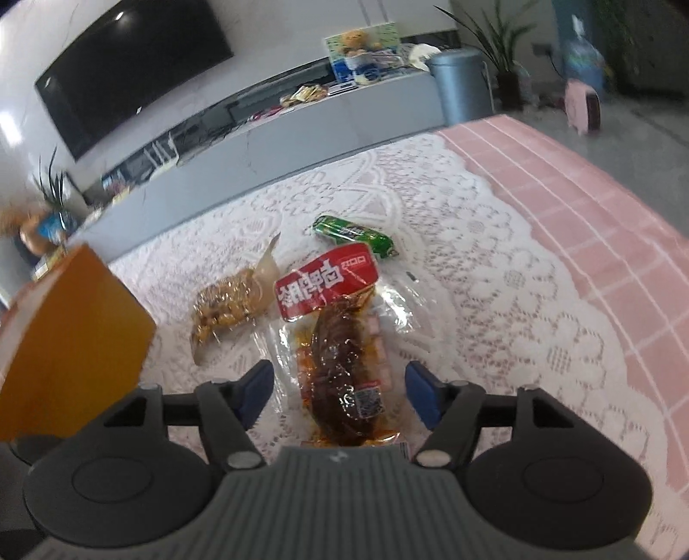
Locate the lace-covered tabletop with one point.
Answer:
(495, 302)

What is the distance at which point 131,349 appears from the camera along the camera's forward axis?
246 millimetres

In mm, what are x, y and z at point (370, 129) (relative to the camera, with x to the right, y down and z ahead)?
(152, -785, 1434)

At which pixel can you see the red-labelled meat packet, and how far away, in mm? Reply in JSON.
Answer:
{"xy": [340, 358], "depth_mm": 132}

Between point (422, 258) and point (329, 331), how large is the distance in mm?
123

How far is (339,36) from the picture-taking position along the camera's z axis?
1266 mm

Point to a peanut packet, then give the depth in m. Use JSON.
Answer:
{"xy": [224, 310], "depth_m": 0.240}

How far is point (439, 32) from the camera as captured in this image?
4.218 ft

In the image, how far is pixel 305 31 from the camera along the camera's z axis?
4.084 ft

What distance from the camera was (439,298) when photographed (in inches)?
8.07

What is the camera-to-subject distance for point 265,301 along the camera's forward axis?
0.773 feet

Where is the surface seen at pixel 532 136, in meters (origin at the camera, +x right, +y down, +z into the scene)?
(0.247, -0.197, 0.325)

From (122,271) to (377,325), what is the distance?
0.465 metres

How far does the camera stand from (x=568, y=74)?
131.2 centimetres

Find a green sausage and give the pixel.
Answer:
(353, 235)

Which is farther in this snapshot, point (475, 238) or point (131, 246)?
point (131, 246)

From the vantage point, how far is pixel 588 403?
0.401 feet

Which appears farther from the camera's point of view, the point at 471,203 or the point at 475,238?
the point at 471,203

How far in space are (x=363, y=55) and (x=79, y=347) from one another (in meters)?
1.642

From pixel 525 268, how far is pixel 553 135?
4.614ft

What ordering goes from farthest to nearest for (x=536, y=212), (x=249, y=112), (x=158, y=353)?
(x=249, y=112), (x=158, y=353), (x=536, y=212)
